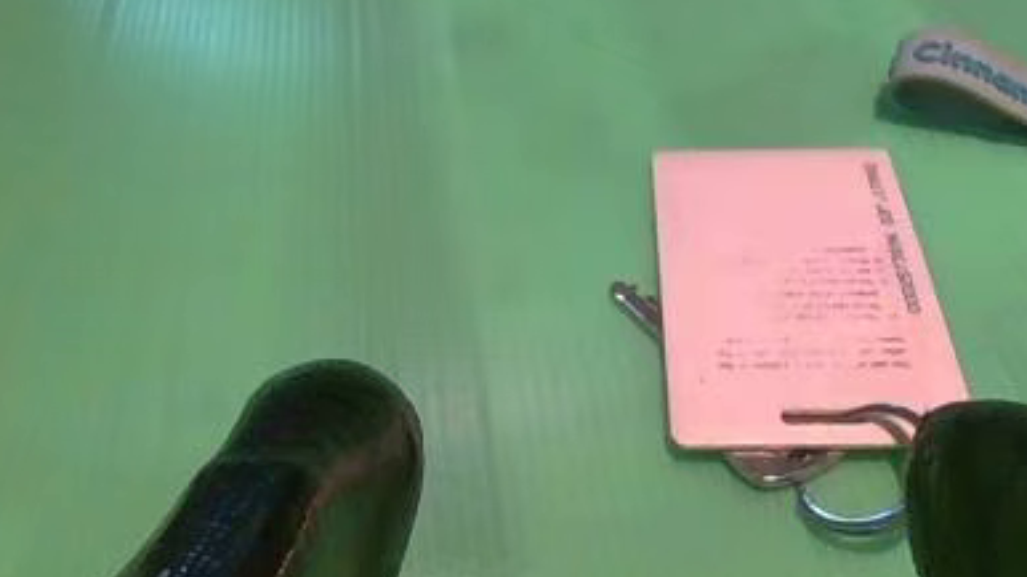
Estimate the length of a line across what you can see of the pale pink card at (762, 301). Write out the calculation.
Actual size ≈ 4.9 cm
Edges: (664, 305), (935, 294)
Size in pixels = √((935 - 664)² + (305 - 294)²) = 271 px
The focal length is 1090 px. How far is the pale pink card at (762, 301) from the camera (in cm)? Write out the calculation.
Depth = focal length · actual size / size in pixels = 1090 · 4.9 / 271 = 19.7 cm
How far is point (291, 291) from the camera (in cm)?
20.3
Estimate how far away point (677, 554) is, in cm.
16.4
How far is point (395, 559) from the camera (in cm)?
10.4
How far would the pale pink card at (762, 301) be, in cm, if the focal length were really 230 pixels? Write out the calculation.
Depth = focal length · actual size / size in pixels = 230 · 4.9 / 271 = 4.2 cm
